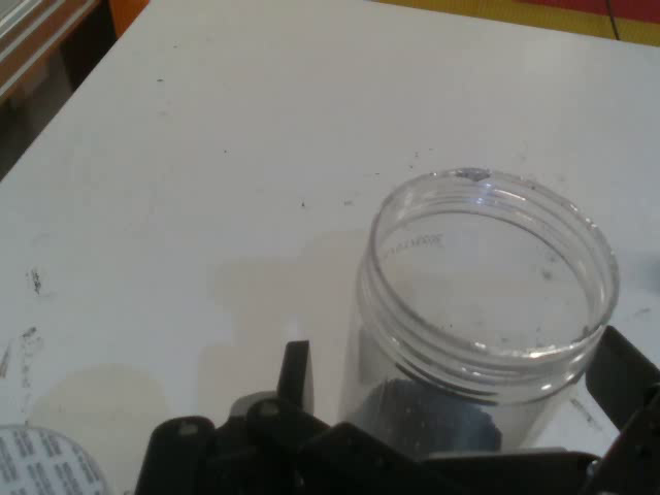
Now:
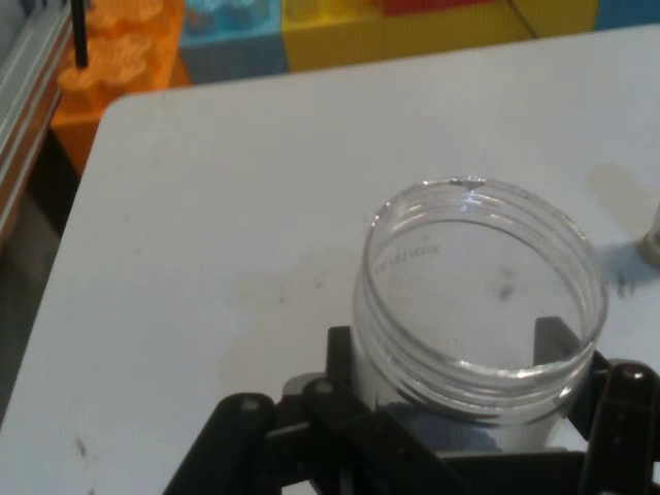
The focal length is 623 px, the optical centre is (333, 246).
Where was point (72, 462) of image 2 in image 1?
[20, 298]
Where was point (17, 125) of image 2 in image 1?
out of view
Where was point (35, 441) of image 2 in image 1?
out of view
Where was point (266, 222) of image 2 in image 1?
[308, 127]
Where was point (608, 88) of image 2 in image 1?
out of view
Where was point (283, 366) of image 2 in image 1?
[284, 271]
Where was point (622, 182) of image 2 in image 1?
out of view
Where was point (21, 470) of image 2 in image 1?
out of view
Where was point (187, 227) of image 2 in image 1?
[221, 107]
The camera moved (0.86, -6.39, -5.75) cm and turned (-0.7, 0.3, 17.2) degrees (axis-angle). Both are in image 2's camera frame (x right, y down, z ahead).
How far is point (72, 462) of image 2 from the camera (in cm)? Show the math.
Same point in image 1: (20, 298)
Lens distortion: small
Corrected for the turn = (20, 298) rotated by (0.7, -0.3, -17.2) degrees = (45, 381)
Disparity in y = 381 - 462 = -81 px
Pixels from centre = 381 - 246 = 135 px
Depth = (focal length * move down - pixels from centre * move ahead) / disparity = (623 * (-6.39) - 135 * (-5.75)) / (-81) = (-3980.97 - (-776.25)) / (-81) = -3204.72 / (-81) = 39.6 cm
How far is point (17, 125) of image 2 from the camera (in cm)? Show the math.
Same point in image 1: out of view, so can't triangulate
Depth by eye ≈ 73.8 cm
